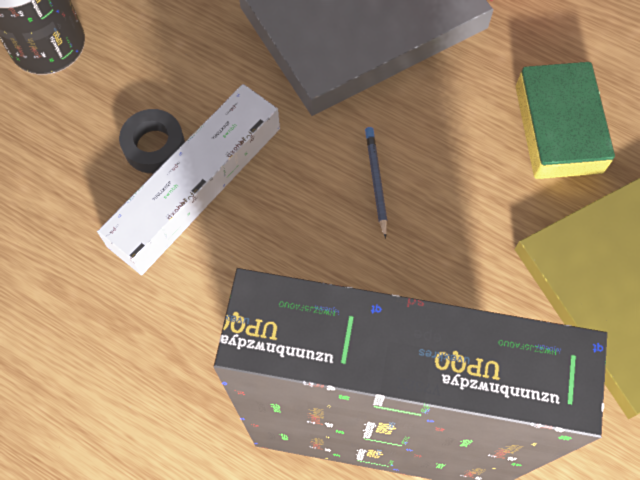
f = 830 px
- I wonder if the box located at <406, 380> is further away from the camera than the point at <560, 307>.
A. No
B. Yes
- A. No
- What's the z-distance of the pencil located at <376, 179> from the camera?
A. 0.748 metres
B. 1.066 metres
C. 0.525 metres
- A. 0.748 metres
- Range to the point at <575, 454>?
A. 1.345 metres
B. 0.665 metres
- B. 0.665 metres
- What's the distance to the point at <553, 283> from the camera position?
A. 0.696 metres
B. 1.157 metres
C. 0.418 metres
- A. 0.696 metres
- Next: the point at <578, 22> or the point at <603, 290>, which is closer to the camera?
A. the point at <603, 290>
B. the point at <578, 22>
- A. the point at <603, 290>
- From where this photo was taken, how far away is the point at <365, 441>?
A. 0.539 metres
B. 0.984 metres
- A. 0.539 metres
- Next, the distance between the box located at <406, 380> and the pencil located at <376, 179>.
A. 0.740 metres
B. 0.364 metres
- B. 0.364 metres
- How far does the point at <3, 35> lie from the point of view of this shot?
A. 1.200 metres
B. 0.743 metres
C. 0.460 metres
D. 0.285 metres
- B. 0.743 metres
